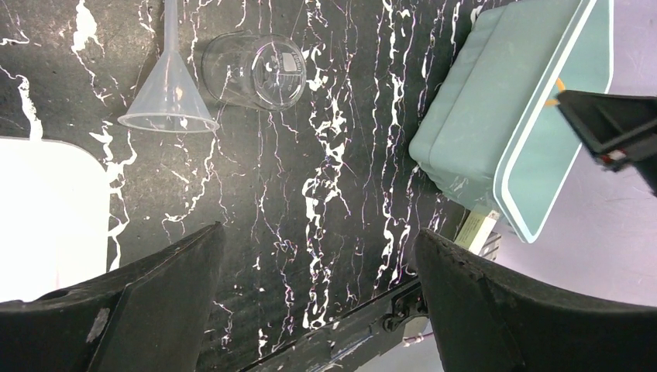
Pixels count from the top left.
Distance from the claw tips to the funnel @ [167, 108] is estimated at 17.1 centimetres.
